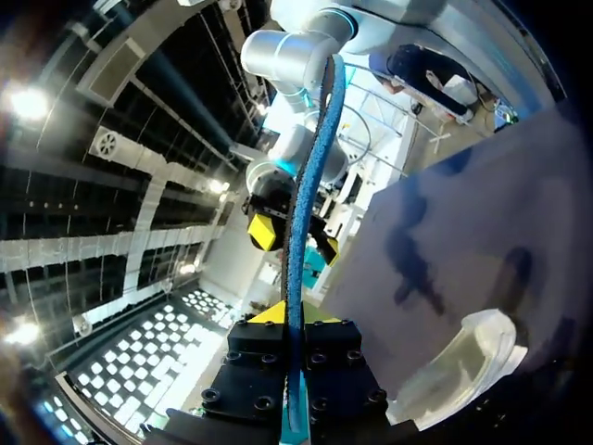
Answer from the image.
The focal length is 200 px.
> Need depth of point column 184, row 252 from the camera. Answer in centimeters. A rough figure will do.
734 centimeters
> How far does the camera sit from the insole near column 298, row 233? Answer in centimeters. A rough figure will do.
8 centimeters
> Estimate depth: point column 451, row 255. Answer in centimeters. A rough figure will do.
29 centimeters
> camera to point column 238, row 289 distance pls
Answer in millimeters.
7512 millimeters
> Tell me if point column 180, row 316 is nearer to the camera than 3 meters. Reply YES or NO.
NO
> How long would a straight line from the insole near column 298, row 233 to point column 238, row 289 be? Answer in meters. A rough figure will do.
8.19 meters
